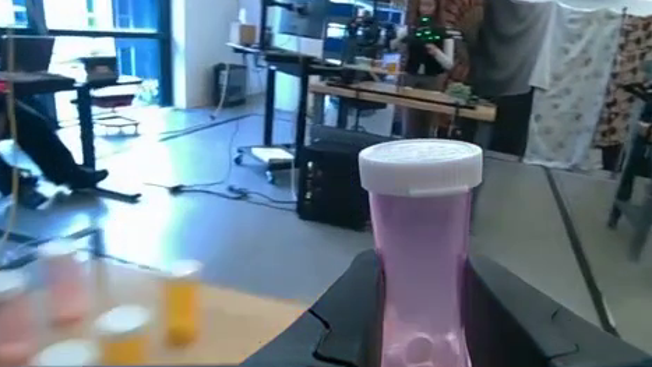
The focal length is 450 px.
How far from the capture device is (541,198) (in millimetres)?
3821

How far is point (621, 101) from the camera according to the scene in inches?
160.37

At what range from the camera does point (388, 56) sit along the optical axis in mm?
3495

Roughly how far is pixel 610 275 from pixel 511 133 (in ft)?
7.81

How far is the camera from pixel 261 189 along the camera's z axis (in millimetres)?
3567

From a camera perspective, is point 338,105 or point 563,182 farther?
point 563,182

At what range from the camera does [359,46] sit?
3471 millimetres

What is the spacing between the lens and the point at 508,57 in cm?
445.0

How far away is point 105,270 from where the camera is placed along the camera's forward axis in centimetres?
45.8

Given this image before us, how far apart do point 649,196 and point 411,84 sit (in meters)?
1.78

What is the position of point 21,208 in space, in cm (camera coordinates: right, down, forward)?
(-180.7, 15.3, 293.6)

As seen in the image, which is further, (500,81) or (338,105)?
(500,81)

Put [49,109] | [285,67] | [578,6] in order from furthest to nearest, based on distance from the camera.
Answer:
[578,6], [285,67], [49,109]

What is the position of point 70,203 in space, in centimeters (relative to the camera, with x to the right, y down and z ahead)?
(-161.5, 12.7, 309.7)

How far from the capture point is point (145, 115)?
17.217ft

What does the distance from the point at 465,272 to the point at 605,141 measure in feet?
16.40

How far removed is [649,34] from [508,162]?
5.870ft

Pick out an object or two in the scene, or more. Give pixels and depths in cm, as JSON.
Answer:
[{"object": "pale purple-pink bottle", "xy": [418, 276], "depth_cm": 9.5}]
